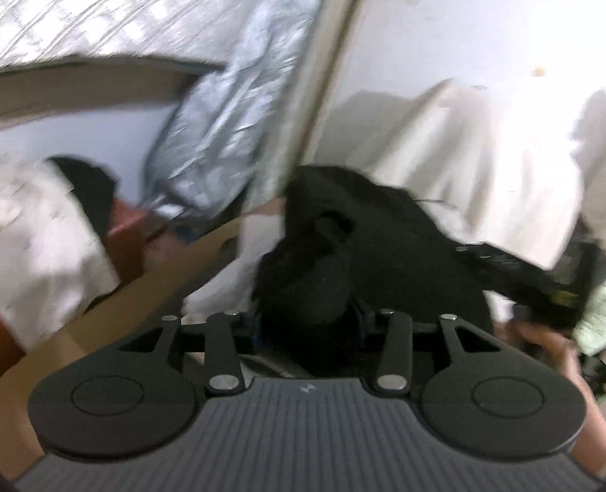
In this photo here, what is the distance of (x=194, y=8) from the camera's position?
33.2cm

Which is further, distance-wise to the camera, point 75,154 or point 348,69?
point 348,69

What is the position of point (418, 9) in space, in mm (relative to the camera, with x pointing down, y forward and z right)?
(-983, 798, 483)

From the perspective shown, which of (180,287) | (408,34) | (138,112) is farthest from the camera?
(408,34)

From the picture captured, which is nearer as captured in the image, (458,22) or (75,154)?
(75,154)

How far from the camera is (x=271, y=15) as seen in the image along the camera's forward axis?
0.625 m

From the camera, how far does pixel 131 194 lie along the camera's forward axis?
0.687 m

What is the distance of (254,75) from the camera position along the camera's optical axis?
721 millimetres

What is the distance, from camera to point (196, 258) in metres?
0.490

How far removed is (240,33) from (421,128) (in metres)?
0.604

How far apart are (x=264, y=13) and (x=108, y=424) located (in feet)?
3.006

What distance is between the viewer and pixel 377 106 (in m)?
1.038

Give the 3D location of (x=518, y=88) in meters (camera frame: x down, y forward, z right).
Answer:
(-0.634, 0.768, 0.880)

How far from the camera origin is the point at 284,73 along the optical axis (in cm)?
77.8

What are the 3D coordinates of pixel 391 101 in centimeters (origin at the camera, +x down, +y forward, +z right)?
(-58.8, 101.0, 35.9)

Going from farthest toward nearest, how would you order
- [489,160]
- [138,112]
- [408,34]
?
[408,34]
[489,160]
[138,112]

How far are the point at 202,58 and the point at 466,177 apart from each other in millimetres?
766

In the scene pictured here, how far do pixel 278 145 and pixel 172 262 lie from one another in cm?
63.6

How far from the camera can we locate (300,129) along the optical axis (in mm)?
980

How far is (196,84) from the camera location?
0.632m

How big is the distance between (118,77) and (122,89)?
0.118 feet

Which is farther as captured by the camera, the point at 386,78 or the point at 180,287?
the point at 386,78

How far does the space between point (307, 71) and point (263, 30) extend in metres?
0.217
